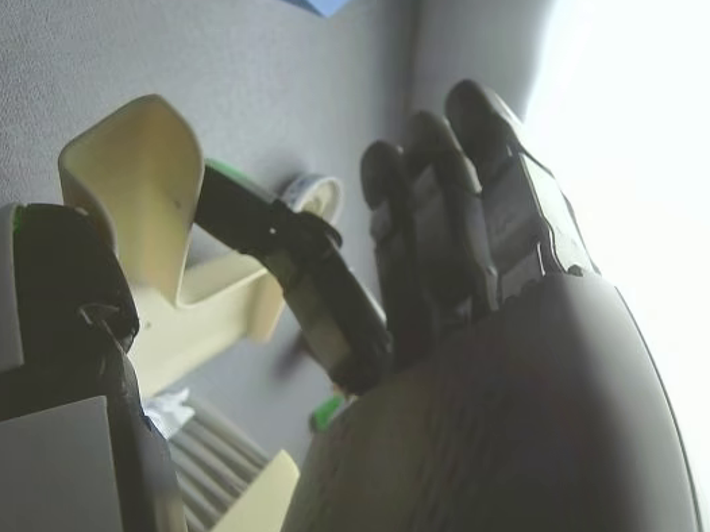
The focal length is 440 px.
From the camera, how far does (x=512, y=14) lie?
0.751ft

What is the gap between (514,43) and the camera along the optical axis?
237 mm

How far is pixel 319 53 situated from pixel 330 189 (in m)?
0.071

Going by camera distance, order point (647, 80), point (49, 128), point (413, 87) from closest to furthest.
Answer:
point (49, 128) → point (647, 80) → point (413, 87)

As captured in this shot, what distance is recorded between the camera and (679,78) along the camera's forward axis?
203 mm

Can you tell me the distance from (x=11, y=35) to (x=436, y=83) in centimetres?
22.3

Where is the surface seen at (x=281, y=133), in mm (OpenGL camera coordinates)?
(-36, 67, -234)

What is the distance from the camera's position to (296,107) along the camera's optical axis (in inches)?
9.15

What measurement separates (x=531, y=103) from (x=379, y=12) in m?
0.098

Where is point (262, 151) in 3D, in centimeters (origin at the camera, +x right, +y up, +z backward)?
(-4.5, 5.6, -23.1)

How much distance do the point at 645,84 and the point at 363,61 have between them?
0.490 feet

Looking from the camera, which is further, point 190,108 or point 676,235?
point 676,235

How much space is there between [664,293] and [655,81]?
0.158 metres

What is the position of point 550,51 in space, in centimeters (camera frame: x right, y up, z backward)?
(10.2, 11.3, -22.8)

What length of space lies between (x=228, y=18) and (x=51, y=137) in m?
0.076

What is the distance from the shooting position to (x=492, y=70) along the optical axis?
256 mm

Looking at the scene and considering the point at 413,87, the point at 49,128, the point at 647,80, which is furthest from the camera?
the point at 413,87

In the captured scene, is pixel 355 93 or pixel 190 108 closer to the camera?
pixel 190 108

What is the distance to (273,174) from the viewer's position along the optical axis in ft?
0.803

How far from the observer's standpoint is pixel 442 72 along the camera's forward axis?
11.13 inches

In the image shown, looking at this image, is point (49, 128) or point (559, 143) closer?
point (49, 128)

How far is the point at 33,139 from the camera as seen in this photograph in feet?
0.487

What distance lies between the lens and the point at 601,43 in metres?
0.213
